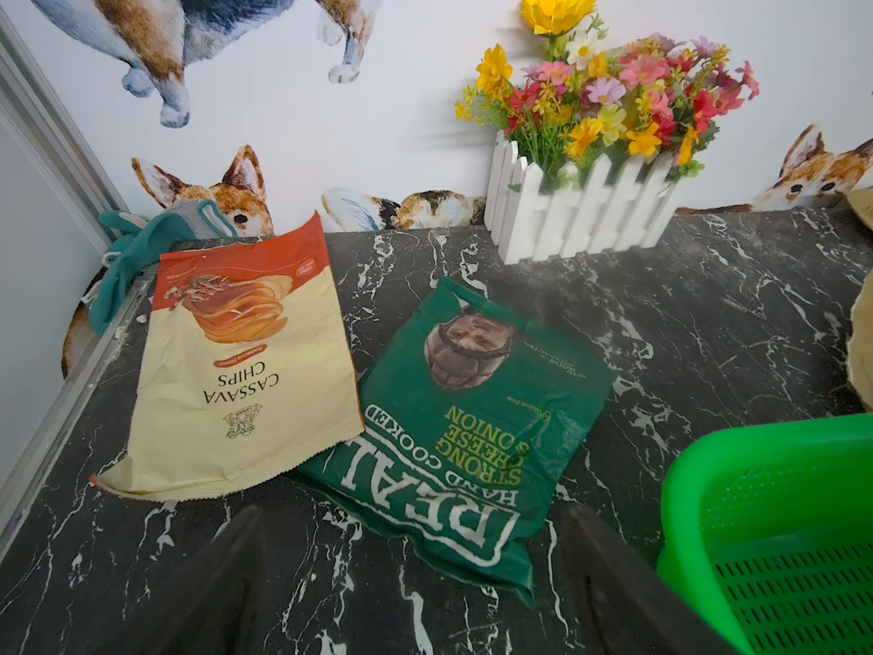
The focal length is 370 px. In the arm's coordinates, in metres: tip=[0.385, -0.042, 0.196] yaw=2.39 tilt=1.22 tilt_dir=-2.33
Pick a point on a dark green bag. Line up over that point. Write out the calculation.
Dark green bag: pixel (461, 419)
Going straight down, the gripper lands at: (414, 619)
Gap right in the image ≈ 0.037 m
Gap up in the image ≈ 0.117 m
Image right, in the arm's axes = (cos(yaw), sin(yaw)) = (cos(2.39), sin(2.39)) = (-0.731, 0.683)
Image up, in the arm's axes = (-sin(yaw), cos(yaw)) = (-0.683, -0.731)
Move = gap right * image right + gap up * image up = 0.037 * (-0.731, 0.683) + 0.117 * (-0.683, -0.731) = (-0.107, -0.060) m
Target = tip + move = (0.385, -0.042) + (-0.107, -0.060) = (0.278, -0.102) m
Distance to move = sqrt((-0.107)^2 + (-0.060)^2) = 0.123 m
Lined up before moving (within 0.02 m)? 0.123 >= 0.02, so no
